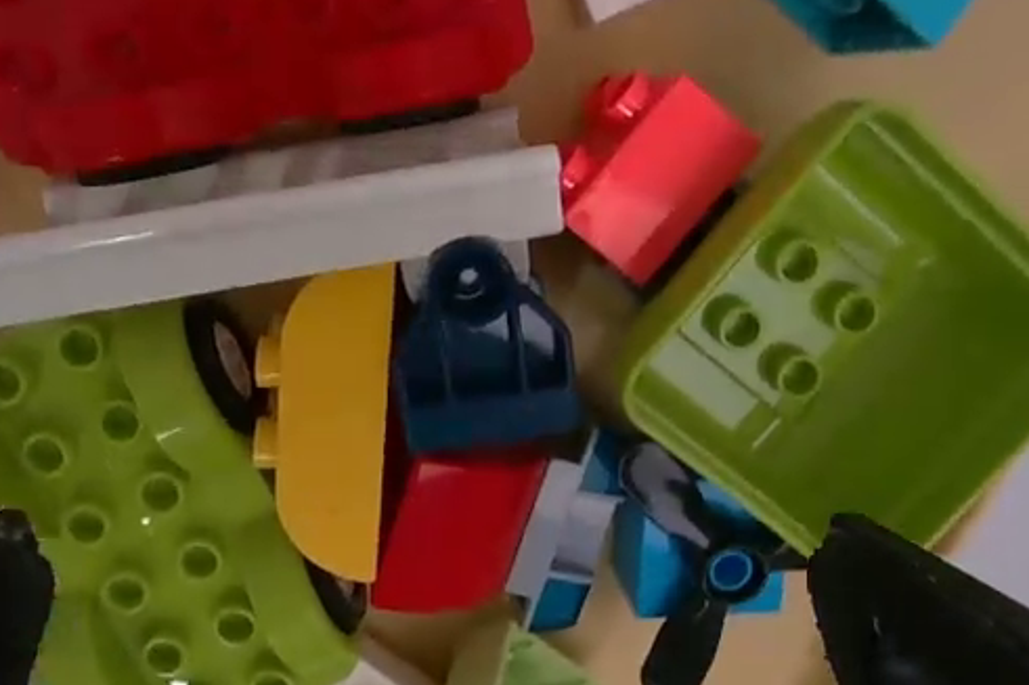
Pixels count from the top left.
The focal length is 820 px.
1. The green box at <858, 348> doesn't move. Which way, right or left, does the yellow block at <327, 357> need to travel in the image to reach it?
right
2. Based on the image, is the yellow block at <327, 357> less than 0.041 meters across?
yes
